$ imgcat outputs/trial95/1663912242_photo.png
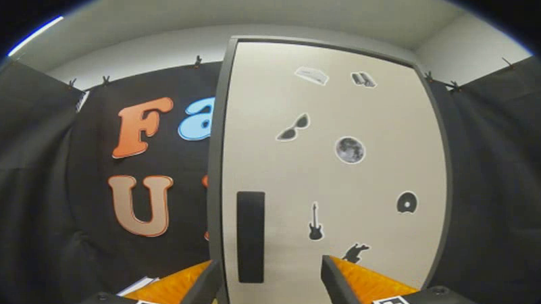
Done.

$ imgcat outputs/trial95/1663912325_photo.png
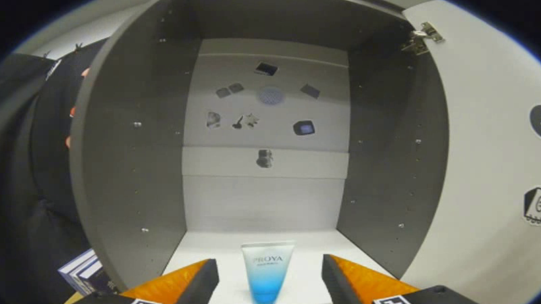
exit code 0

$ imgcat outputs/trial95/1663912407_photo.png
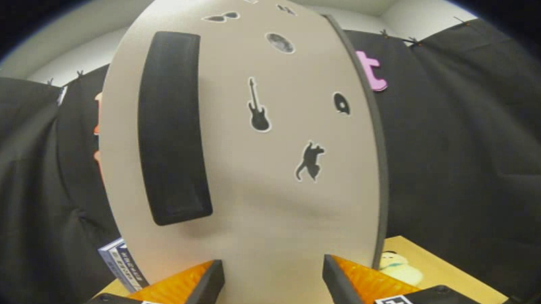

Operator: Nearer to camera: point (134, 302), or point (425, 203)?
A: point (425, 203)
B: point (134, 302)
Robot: B
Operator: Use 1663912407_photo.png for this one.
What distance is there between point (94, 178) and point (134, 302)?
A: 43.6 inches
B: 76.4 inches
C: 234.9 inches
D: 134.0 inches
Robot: A
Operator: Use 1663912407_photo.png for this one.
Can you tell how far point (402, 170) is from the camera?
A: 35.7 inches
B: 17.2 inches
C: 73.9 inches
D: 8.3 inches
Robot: A
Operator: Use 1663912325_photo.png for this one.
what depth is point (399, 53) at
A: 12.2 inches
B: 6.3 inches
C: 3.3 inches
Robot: A
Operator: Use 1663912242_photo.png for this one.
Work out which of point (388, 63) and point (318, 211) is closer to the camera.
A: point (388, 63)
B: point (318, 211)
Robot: B
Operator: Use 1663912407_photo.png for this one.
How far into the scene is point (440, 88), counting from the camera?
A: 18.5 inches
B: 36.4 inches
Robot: B
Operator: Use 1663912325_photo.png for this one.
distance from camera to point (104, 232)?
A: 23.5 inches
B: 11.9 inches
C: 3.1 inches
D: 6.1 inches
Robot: D
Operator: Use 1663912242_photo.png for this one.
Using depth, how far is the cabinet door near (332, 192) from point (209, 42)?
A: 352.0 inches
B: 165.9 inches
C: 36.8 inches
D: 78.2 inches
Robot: D
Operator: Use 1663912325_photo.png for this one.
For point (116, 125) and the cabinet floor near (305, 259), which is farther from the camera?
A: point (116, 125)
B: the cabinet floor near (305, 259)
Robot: B
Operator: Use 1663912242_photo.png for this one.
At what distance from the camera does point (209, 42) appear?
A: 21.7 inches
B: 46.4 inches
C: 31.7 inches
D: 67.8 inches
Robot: D
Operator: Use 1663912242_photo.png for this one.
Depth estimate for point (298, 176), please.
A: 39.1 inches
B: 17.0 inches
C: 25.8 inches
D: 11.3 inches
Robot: D
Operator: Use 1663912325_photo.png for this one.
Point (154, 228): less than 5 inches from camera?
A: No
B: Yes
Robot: A
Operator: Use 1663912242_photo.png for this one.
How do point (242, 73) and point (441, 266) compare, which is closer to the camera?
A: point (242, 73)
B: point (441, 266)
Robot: A
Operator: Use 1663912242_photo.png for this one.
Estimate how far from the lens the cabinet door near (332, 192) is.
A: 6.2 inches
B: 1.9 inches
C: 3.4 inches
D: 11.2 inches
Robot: D
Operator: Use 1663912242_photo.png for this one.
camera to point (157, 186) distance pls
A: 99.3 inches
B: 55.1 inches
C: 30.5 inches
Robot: C
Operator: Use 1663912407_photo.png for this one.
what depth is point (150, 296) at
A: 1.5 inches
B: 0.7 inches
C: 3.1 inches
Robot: C
